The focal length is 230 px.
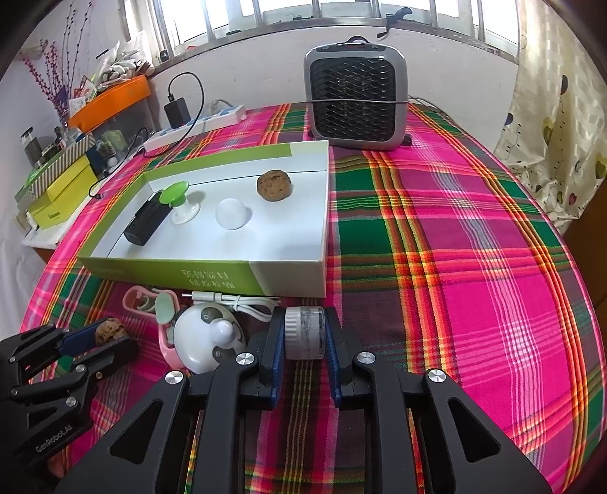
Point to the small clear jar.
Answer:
(304, 333)

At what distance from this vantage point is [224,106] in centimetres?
46.5

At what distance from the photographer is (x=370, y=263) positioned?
0.493 feet

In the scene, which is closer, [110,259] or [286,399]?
[286,399]

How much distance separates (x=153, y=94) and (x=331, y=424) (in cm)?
83.1

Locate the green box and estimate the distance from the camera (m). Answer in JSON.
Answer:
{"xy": [213, 276], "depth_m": 0.130}

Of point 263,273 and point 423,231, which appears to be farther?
point 423,231

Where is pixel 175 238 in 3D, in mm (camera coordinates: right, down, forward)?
(-116, -15, 193)

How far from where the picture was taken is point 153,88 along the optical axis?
1.517 ft

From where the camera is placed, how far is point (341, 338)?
91 mm

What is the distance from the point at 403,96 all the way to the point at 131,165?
0.55 meters

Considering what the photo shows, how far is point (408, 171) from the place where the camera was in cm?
21.5

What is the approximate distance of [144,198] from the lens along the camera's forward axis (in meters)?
0.25

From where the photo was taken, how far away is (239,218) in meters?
0.18

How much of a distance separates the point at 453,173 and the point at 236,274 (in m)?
0.24

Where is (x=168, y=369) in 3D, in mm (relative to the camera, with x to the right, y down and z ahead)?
(-84, 72, 117)

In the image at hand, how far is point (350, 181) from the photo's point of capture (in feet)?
0.70

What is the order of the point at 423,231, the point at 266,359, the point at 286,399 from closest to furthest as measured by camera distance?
1. the point at 266,359
2. the point at 286,399
3. the point at 423,231

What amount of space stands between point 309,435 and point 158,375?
9.9 centimetres

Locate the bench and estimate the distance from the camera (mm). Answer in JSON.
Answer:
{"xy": [474, 266], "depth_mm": 134}
